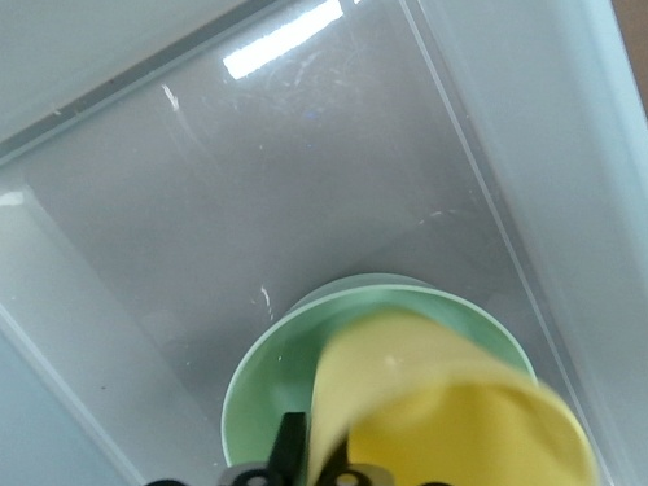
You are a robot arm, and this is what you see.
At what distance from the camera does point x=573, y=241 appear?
around 21.4 centimeters
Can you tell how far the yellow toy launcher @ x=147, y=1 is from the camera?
I can't tell, because I don't see any yellow toy launcher.
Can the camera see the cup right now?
yep
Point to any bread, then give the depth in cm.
I can't see the bread here.
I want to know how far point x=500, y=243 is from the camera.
around 21.5 centimeters
